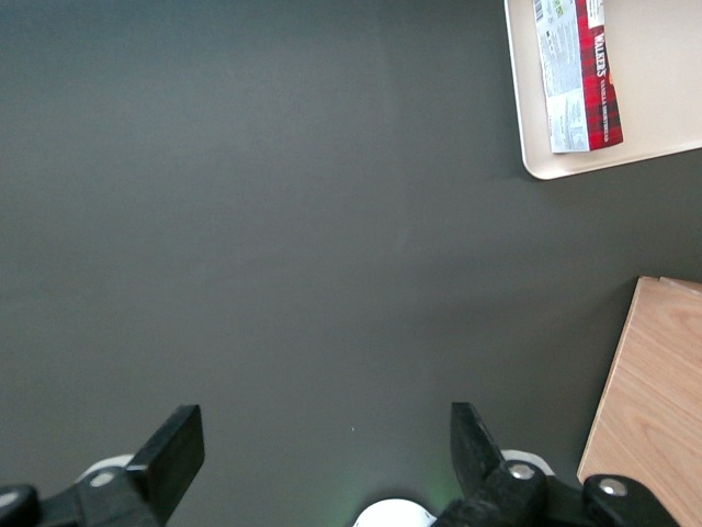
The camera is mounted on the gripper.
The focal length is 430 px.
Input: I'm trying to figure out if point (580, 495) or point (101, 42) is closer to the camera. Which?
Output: Point (580, 495).
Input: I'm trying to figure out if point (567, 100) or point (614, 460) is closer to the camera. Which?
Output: Point (567, 100).
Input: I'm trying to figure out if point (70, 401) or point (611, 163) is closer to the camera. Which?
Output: Point (611, 163).
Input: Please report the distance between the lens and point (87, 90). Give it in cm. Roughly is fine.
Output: Approx. 58 centimeters.
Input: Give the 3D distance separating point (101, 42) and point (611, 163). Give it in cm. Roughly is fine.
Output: Approx. 71 centimeters.
